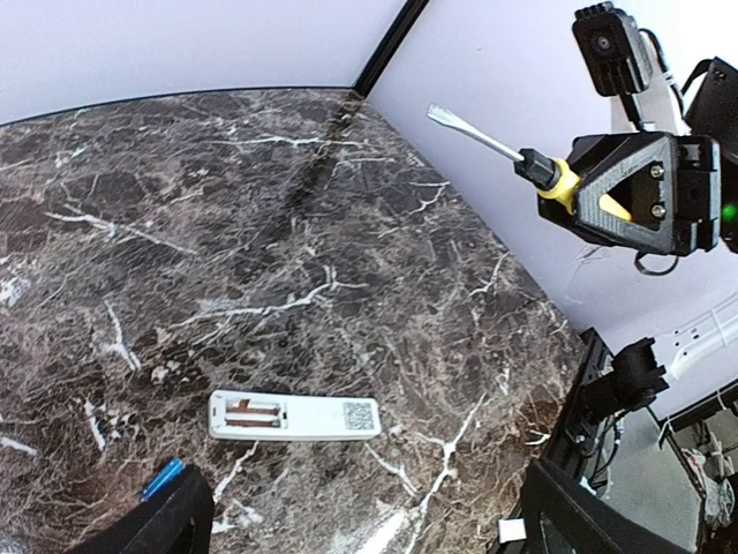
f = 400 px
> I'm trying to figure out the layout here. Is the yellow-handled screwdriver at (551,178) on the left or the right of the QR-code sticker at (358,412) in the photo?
Right.
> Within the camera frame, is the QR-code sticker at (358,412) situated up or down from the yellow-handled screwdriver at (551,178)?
Down.
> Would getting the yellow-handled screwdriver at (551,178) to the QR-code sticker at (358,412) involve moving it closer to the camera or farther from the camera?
Farther.
